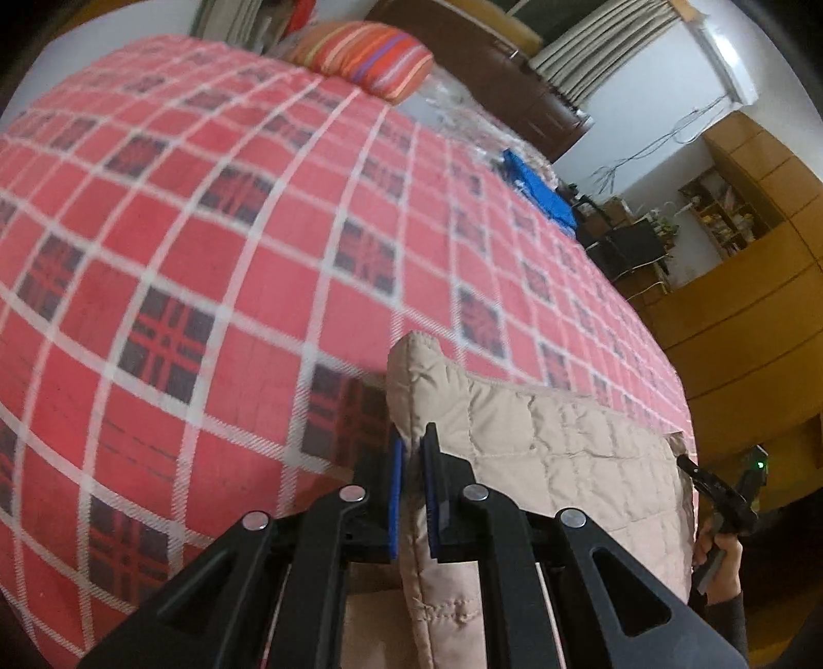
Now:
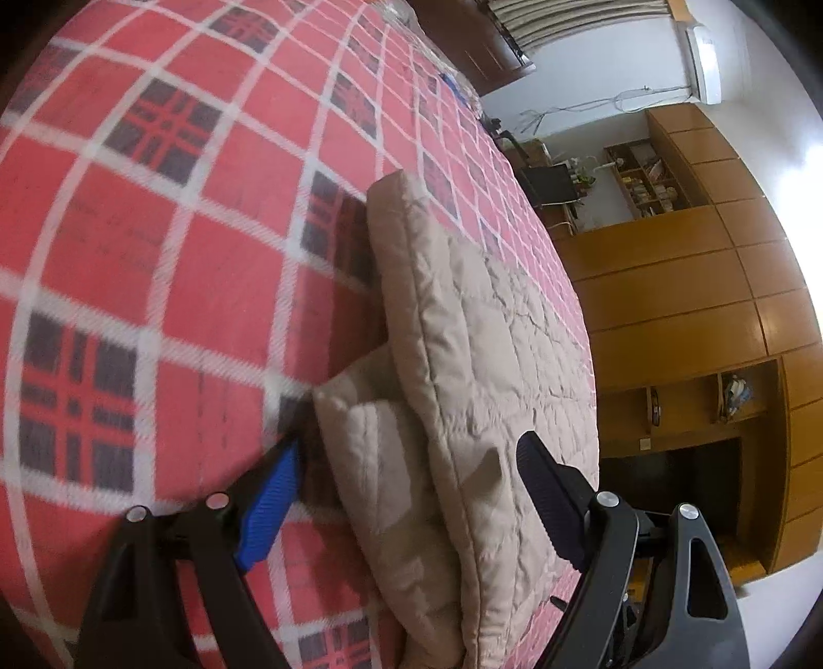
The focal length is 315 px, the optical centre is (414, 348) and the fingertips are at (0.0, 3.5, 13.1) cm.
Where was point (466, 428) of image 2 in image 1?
[453, 615]
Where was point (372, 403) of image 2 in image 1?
[352, 599]
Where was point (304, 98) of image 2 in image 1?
[301, 273]
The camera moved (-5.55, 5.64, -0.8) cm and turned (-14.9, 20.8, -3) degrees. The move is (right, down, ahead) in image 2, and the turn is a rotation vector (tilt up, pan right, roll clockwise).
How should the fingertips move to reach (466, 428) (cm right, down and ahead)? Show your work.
Same point in image 1: (453, 615)
Lens distortion: large, but it mostly cancels out here
Corrected for the turn = (453, 615) rotated by (14.9, -20.8, 3) degrees = (329, 501)
Disparity in x = 329 - 466 = -137 px
Pixels from centre = 329 - 414 = -85 px
Depth = (focal length × move right - pixels from centre × move ahead) / disparity = (315 × (-5.55) - (-85) × (-0.8)) / (-137) = (-1748.25 - 68) / (-137) = -1816.25 / (-137) = 13.3 cm
Right of the camera ≈ 2.3 cm
Down from the camera ≈ 3.5 cm
Offset = (right, down, depth) - fingertips = (2.3, 3.5, 13.3) - (0.0, 3.5, 13.1) = (2.3, 0.0, 0.2) cm
Between the fingers? maybe
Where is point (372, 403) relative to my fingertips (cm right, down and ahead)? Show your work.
Same point in image 1: (352, 599)
Lens distortion: too large to triangulate
Depth ≈ 12.0 cm
Right of the camera = (x - centre x) × depth / focal length = (372 - 414) × 12.0 / 315 = -1.6 cm
Down from the camera = (y - centre y) × depth / focal length = (403 - 348) × 12.0 / 315 = 2.1 cm
Offset = (right, down, depth) - fingertips = (-1.6, 2.1, 12.0) - (0.0, 3.5, 13.1) = (-1.6, -1.4, -1.1) cm
Between the fingers? maybe
